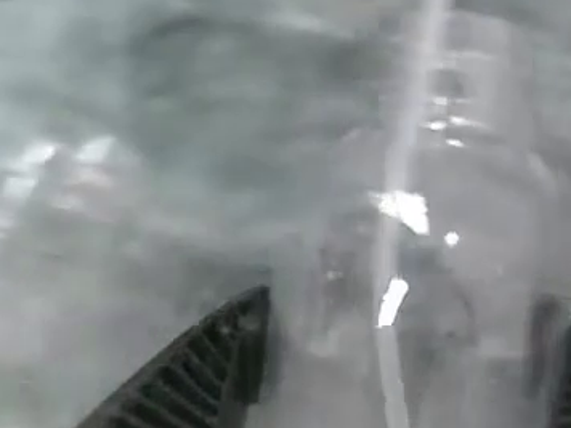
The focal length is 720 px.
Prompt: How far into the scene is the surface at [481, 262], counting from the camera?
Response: 12.3 cm

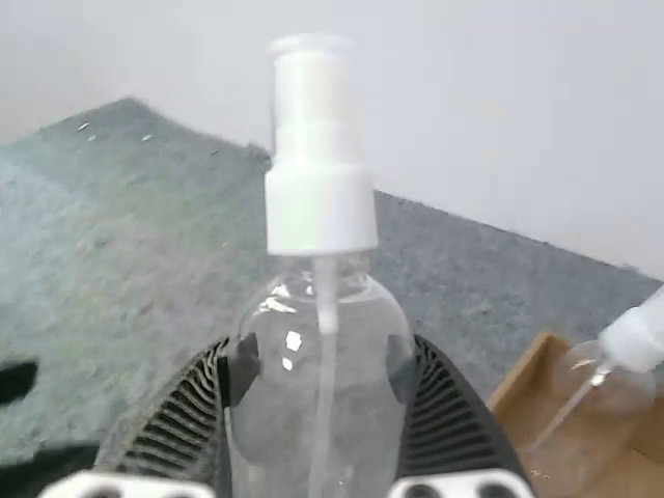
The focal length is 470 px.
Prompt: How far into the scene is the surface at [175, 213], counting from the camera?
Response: 50.7 cm

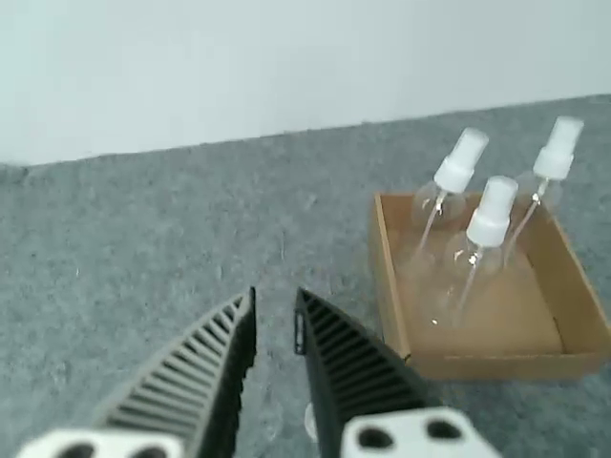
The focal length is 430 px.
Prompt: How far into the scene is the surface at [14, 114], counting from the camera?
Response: 41.6 cm

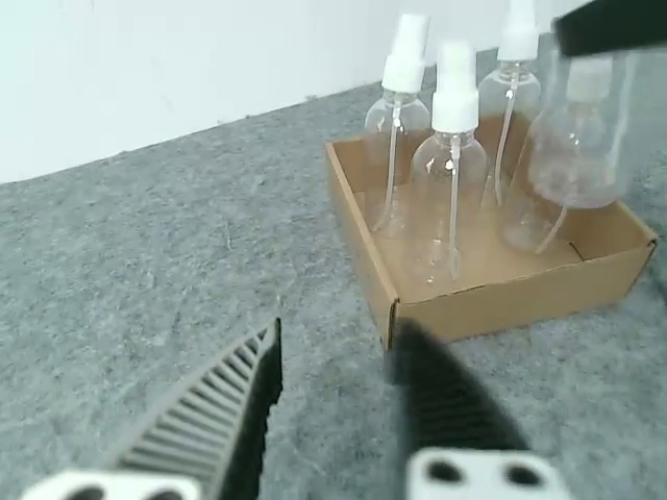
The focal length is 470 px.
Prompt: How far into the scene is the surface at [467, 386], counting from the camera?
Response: 10.3 cm

